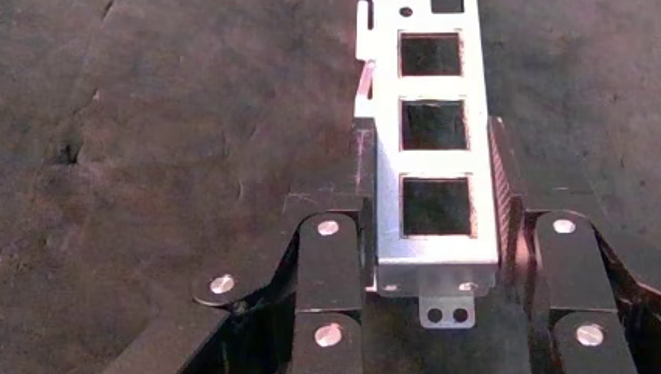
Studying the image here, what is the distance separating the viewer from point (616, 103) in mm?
264

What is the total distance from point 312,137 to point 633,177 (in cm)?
14.0

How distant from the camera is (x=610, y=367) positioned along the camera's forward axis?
88mm

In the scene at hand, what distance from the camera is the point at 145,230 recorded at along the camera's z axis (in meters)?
0.157

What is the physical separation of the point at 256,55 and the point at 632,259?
115 millimetres

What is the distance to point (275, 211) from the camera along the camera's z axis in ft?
0.571

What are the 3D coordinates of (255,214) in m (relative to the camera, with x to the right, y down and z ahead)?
(-0.018, 0.007, 0.171)

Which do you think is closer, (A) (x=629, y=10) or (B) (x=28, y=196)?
(B) (x=28, y=196)

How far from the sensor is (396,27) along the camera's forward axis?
0.171 m

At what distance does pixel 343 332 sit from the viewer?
9.7cm

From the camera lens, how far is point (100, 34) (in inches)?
6.52

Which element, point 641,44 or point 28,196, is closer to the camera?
point 28,196

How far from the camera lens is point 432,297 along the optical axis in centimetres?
15.6

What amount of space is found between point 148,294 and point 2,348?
2.9 cm

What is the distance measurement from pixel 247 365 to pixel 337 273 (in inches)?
0.79

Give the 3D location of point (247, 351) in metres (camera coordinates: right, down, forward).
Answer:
(-0.013, 0.025, 0.109)

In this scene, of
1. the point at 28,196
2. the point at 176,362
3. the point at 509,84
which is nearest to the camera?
the point at 176,362

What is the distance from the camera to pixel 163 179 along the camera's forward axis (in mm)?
163

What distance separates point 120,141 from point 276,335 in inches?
2.71

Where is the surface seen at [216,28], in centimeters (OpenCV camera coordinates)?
(-3.0, -4.3, 18.2)

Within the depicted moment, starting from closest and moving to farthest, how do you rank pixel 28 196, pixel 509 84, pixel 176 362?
pixel 176 362, pixel 28 196, pixel 509 84

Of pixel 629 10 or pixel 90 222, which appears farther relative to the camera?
pixel 629 10

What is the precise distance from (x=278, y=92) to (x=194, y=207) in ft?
0.136
